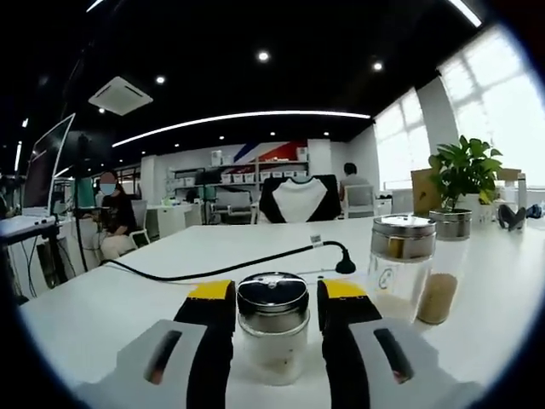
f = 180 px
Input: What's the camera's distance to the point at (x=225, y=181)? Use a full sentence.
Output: The point at (x=225, y=181) lies at roughly 4.94 metres from the camera.
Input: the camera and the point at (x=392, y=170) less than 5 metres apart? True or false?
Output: true
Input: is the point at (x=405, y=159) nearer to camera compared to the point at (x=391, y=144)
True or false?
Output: true
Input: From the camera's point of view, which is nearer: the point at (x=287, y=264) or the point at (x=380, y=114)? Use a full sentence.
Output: Of the two, the point at (x=287, y=264) and the point at (x=380, y=114), the one nearest the camera is the point at (x=287, y=264).
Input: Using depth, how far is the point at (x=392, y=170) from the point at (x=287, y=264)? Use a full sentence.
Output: Measured in 3D, the distance from the point at (x=392, y=170) to the point at (x=287, y=264) is 3.73 metres.
